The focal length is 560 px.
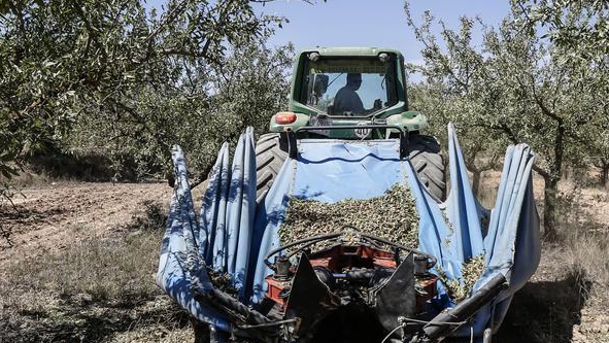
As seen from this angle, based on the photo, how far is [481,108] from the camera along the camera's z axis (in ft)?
29.1

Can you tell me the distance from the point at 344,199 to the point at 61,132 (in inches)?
104

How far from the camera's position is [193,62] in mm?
4416

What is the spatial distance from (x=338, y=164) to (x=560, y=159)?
4.94m

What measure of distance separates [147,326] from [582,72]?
407cm

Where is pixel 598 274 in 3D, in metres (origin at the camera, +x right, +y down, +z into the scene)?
(3.26, 1.13, 6.08)

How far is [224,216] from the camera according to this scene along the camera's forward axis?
15.1 feet

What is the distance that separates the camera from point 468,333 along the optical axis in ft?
12.1

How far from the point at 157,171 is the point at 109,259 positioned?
245 centimetres

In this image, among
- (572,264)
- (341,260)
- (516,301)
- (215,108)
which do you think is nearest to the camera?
(341,260)

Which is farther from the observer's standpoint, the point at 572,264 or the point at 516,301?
the point at 572,264

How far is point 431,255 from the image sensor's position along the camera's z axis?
406 cm

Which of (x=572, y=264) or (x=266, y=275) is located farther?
(x=572, y=264)

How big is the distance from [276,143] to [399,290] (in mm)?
2744

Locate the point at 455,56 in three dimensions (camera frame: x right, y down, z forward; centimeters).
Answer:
(283, -215, 1020)

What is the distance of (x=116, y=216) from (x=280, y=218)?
6.53m

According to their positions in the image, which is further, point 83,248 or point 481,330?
point 83,248

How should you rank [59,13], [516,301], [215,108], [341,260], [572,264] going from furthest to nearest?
[215,108]
[572,264]
[516,301]
[341,260]
[59,13]

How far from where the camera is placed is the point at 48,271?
639cm

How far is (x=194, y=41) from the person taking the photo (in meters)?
4.47

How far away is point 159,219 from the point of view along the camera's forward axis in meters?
9.73

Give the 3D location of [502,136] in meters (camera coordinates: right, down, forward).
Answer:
(3.52, -0.63, 9.72)

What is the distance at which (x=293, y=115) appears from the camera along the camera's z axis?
600 centimetres
